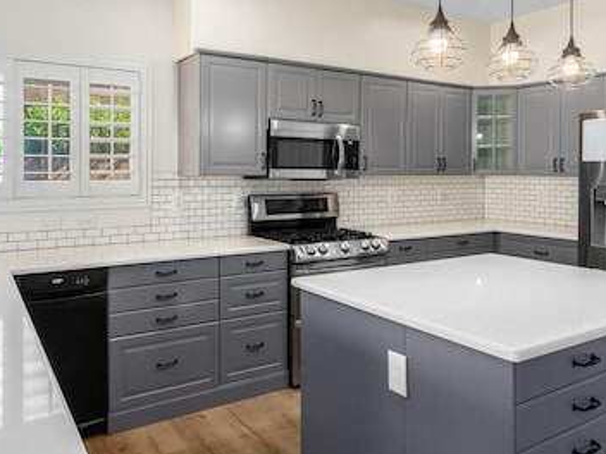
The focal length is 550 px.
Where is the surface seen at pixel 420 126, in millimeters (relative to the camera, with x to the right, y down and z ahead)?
(1035, -889, 4758)

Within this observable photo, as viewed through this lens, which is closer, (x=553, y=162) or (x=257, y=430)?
(x=257, y=430)

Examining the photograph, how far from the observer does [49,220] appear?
354 cm

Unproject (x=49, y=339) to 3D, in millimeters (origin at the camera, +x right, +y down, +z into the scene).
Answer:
(-1337, 583, 3008)

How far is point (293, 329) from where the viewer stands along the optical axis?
3.79 metres

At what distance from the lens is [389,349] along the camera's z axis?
6.56ft

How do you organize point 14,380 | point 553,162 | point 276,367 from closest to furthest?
point 14,380, point 276,367, point 553,162

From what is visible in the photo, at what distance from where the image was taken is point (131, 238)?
3.84 m

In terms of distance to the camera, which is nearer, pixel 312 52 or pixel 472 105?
pixel 312 52

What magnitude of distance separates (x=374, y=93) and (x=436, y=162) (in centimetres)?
92

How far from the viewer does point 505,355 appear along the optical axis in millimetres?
1548

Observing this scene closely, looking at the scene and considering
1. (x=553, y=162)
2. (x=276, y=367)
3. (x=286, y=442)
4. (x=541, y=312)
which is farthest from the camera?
(x=553, y=162)

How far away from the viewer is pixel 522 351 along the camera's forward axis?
1533 millimetres

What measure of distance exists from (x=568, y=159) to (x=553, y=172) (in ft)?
0.56

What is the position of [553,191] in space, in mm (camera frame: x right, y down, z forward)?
(2302, -334, 5032)

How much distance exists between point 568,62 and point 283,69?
1956 mm

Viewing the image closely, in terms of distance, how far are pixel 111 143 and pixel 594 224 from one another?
335 centimetres

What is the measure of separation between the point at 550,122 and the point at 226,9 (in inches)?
113

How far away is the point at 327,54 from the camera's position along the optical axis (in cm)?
421

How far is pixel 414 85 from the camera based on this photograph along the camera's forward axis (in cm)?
469

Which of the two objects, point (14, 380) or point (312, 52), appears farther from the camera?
point (312, 52)

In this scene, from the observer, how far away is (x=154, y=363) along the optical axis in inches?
131

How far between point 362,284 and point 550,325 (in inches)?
30.4
